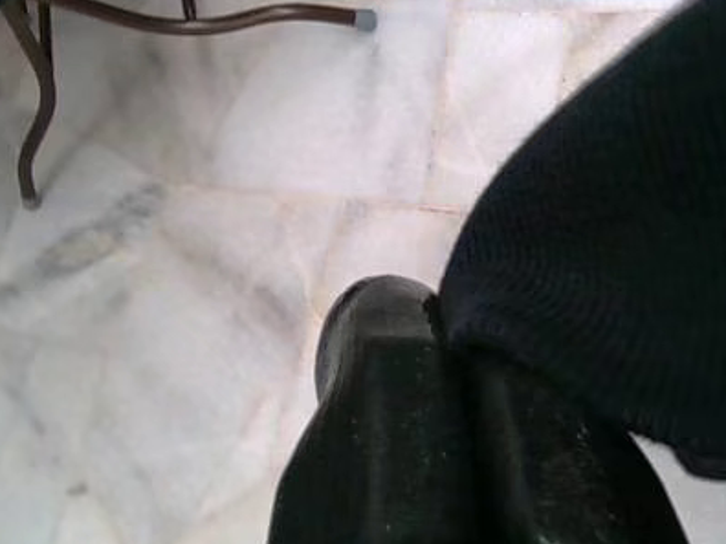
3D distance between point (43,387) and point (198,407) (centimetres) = 27.9
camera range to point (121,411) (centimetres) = 95.3
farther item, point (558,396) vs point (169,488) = point (169,488)
